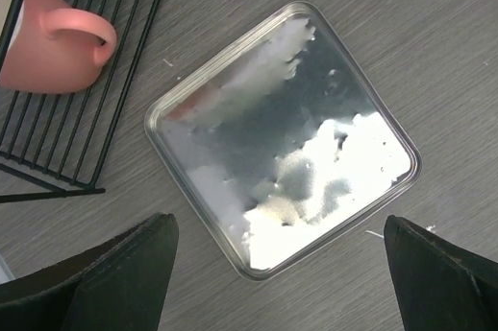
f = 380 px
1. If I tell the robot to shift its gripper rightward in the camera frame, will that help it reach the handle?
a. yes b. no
b
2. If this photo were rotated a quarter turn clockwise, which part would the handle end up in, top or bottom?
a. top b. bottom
a
